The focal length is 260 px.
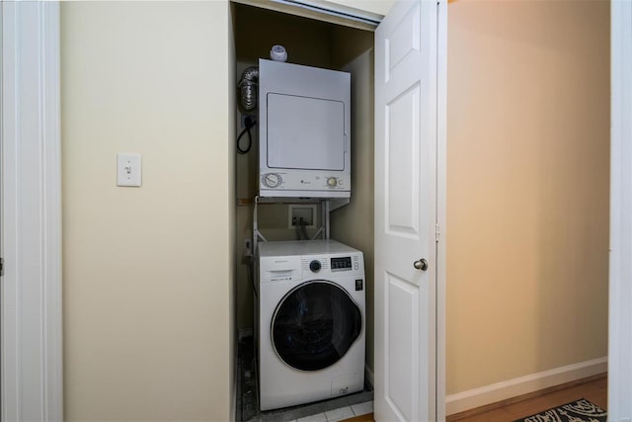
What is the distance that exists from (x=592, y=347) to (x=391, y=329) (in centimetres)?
155

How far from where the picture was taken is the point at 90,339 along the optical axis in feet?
3.11

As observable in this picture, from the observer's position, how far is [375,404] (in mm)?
1350

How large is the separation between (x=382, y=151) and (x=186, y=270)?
3.33ft

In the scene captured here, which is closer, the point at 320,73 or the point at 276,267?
the point at 276,267

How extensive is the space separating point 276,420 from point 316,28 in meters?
2.94

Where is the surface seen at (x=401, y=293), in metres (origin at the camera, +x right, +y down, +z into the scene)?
(0.37, 0.36, 1.13)

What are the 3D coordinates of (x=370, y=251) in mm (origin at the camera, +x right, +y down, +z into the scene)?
(341, 252, 1609)

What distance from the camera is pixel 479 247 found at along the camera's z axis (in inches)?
55.7

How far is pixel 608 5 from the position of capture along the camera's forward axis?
1708 mm

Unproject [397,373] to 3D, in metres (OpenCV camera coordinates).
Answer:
(0.36, 0.72, 1.15)

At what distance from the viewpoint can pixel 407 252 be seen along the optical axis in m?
1.07

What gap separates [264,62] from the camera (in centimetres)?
159

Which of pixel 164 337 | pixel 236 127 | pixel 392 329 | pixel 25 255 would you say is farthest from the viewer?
pixel 236 127

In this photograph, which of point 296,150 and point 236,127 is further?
point 236,127

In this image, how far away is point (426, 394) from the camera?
967 mm

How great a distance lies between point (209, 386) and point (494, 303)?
1499 millimetres

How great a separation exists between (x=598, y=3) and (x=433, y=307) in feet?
7.44

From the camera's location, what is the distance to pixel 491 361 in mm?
1457

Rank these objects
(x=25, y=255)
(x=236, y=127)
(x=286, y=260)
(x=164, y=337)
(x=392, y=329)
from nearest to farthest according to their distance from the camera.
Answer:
(x=25, y=255), (x=164, y=337), (x=392, y=329), (x=286, y=260), (x=236, y=127)

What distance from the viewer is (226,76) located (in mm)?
1049

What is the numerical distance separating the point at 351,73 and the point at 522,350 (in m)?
2.08

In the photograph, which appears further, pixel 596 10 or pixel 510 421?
pixel 596 10
